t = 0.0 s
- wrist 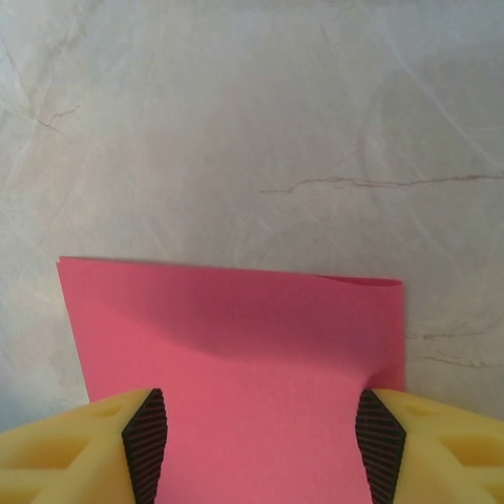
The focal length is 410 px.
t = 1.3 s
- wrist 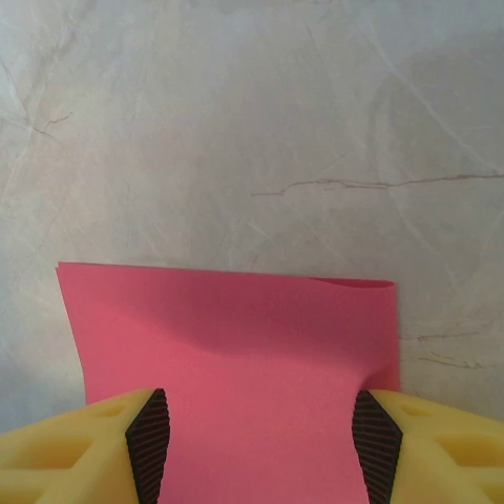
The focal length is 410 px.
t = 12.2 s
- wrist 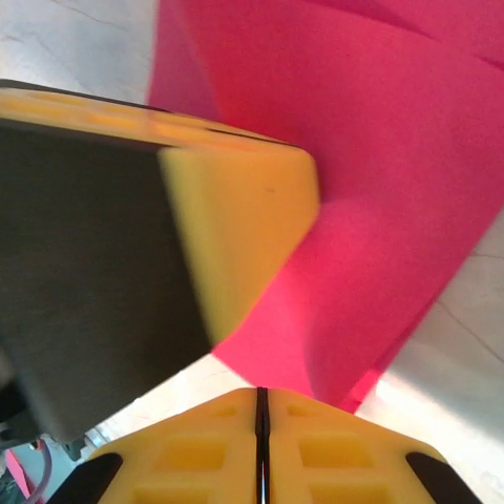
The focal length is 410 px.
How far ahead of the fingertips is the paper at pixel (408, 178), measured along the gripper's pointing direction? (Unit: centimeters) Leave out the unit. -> 1
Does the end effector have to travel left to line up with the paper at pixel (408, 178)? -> Nope.
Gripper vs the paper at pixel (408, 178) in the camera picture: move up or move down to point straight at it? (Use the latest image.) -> up
